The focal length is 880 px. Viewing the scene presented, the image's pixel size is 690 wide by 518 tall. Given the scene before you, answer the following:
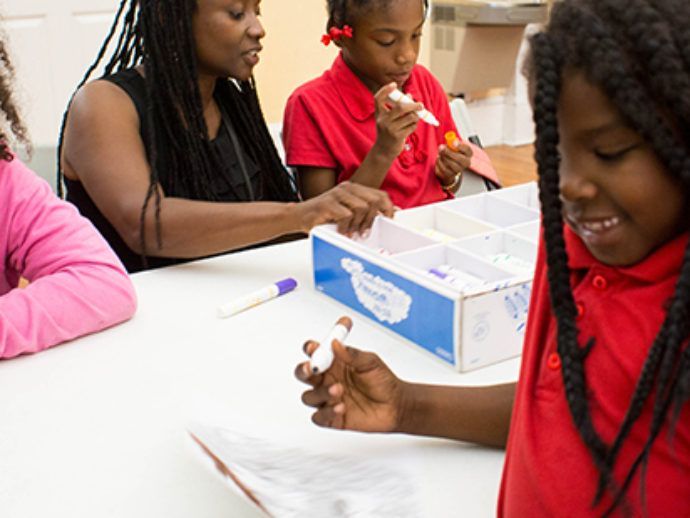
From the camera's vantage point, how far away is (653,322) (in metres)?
0.72

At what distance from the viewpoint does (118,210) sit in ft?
5.18

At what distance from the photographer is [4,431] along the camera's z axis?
99 cm

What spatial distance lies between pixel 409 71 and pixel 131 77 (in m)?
0.61

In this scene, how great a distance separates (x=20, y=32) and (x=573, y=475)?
133 inches

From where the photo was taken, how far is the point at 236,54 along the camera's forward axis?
1.75 meters

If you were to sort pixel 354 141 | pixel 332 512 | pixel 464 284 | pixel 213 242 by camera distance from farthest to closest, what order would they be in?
1. pixel 354 141
2. pixel 213 242
3. pixel 464 284
4. pixel 332 512

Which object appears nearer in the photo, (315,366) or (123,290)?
(315,366)

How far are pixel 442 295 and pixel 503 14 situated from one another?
3.55 m

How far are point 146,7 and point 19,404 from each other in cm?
96

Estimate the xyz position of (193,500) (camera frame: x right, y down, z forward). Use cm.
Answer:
(-14, 23, 85)

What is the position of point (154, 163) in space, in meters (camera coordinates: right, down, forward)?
(-0.35, -0.18, 1.64)

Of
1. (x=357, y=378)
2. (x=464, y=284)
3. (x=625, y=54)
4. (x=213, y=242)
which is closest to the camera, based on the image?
(x=625, y=54)

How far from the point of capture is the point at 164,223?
1.55 meters

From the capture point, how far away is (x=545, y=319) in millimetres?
845

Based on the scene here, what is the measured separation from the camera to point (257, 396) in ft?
3.45

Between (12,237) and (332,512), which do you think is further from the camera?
(12,237)

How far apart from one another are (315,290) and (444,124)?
838mm

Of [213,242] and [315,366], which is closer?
[315,366]

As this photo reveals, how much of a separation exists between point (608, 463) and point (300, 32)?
378 cm

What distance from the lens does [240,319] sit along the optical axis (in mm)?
1276

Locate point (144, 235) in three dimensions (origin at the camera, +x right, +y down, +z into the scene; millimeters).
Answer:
(-352, -42, 1568)

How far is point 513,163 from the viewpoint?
4.65m
